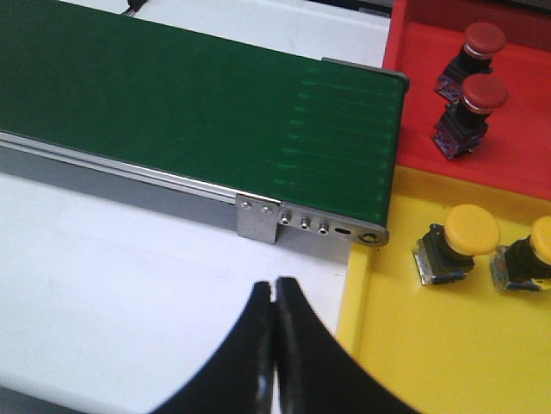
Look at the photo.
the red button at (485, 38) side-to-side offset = Right: 19 cm.
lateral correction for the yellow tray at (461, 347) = Right.
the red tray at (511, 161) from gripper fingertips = 37 cm.
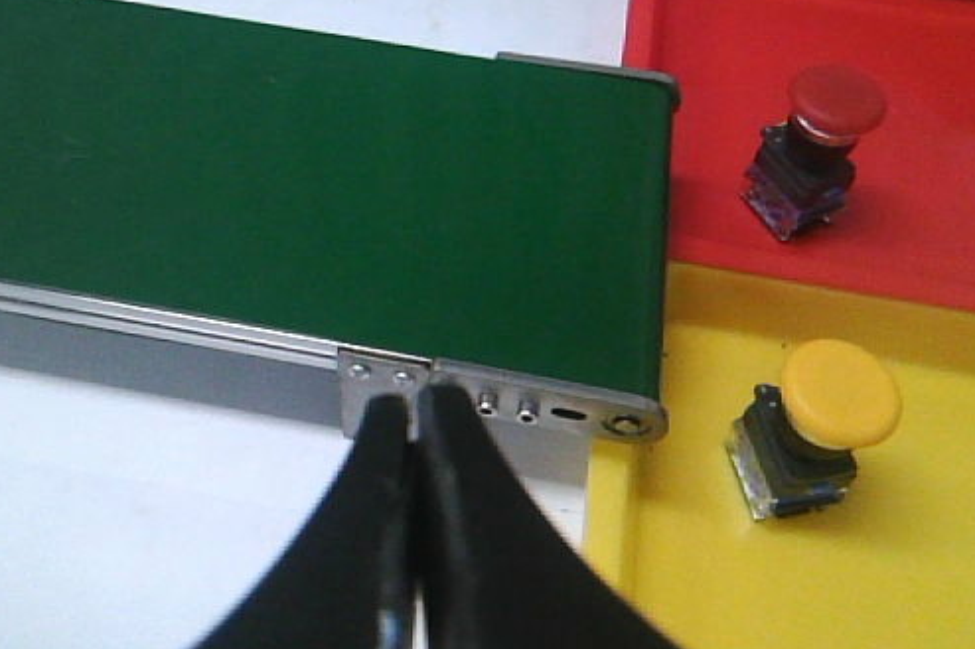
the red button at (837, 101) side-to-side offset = Right: 17 cm.
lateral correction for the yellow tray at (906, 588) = Right.
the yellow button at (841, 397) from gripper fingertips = 24 cm.
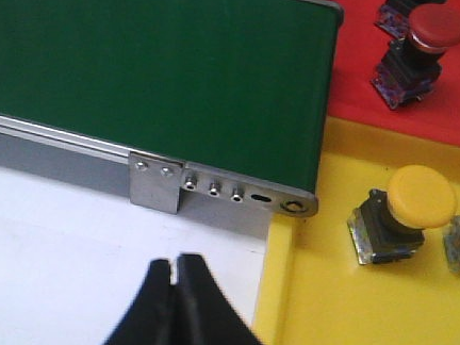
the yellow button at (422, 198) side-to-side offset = Right: 13 cm.
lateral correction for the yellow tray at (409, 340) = Right.
